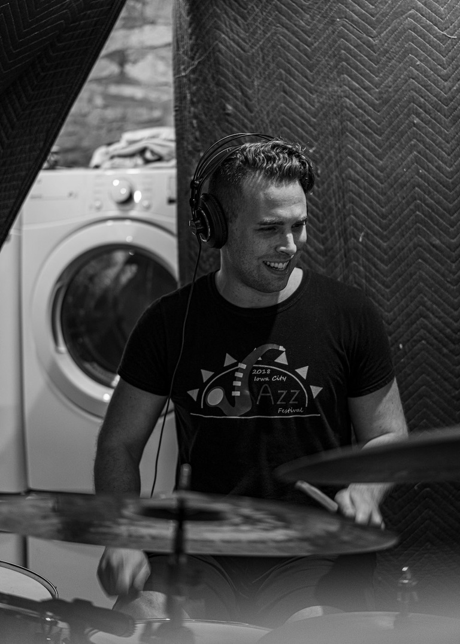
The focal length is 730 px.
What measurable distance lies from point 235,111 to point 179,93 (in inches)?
5.7

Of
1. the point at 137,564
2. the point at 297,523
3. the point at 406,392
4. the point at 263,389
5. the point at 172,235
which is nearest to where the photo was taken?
the point at 297,523

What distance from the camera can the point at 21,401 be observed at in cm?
216

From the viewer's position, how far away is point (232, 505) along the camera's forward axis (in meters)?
0.55

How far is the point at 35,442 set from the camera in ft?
7.00

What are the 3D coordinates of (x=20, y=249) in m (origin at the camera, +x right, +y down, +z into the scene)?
(-0.61, -0.21, 2.14)

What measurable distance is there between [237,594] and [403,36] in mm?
1123

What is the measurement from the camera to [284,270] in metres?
1.26

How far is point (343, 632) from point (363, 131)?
3.52 feet

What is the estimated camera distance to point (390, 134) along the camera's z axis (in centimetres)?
150

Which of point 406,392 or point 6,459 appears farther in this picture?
point 6,459

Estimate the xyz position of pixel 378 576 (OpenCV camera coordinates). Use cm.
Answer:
(31, 53, 152)

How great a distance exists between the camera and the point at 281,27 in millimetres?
1535

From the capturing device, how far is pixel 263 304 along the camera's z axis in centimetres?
132

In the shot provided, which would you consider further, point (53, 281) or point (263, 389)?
point (53, 281)

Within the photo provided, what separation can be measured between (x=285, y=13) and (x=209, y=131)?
292 millimetres

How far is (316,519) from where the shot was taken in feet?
1.88

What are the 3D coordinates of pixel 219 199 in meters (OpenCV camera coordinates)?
(-0.02, -0.22, 1.31)

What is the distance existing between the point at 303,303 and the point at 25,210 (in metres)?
1.13

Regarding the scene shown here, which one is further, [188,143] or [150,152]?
[150,152]

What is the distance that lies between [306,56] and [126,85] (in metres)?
1.50

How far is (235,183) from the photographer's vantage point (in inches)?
50.4

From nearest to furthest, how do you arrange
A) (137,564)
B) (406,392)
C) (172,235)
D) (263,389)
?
(137,564) < (263,389) < (406,392) < (172,235)
